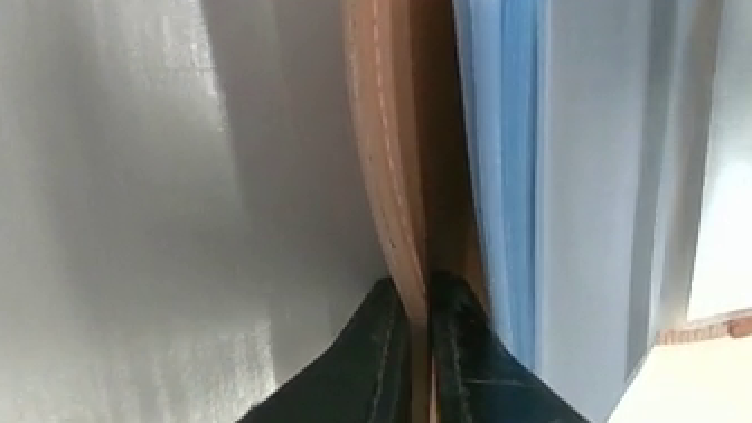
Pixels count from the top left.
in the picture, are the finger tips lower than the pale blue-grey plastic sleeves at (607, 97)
Yes
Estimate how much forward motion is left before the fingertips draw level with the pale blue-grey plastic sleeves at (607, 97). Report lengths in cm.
Approx. 1.3cm
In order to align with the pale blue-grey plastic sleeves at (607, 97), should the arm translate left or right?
Right
